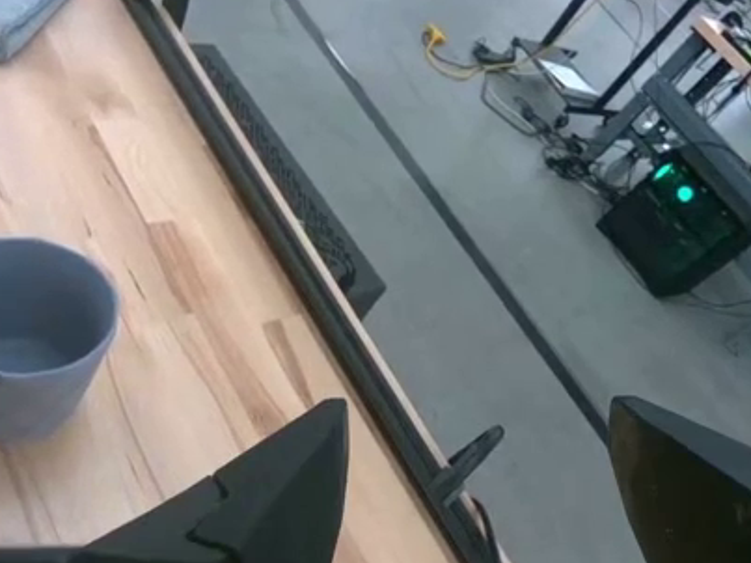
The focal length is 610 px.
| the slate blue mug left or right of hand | Left |
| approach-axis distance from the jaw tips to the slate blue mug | 235 millimetres |
